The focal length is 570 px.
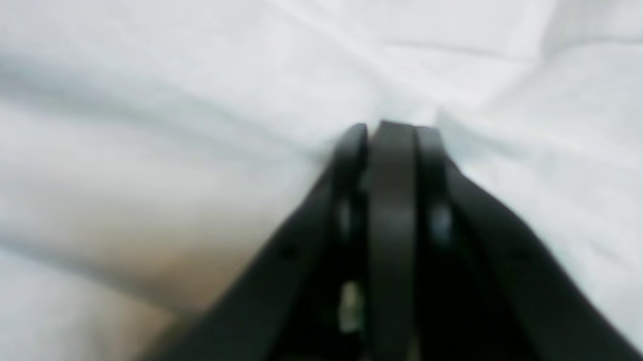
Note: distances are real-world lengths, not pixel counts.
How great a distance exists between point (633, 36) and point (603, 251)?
1.93 inches

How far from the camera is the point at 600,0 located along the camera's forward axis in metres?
0.122

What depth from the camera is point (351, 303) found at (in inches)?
3.86

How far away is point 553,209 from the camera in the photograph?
11.8 centimetres

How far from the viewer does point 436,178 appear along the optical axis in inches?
3.77

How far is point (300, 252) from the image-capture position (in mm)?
84

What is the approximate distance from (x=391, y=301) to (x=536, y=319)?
0.030m

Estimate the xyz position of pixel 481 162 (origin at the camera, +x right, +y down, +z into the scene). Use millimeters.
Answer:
(35, -4, 119)

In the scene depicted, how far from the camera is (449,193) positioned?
0.094 m

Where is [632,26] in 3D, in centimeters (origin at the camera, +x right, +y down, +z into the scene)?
(7.0, -3.5, 12.1)

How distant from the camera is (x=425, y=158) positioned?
9.9 cm

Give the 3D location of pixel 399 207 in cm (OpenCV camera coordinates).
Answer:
(1.3, 0.5, 9.1)

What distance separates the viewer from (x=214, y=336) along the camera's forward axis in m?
0.070

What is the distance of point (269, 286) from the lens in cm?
7.8

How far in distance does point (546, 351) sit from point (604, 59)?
84 mm
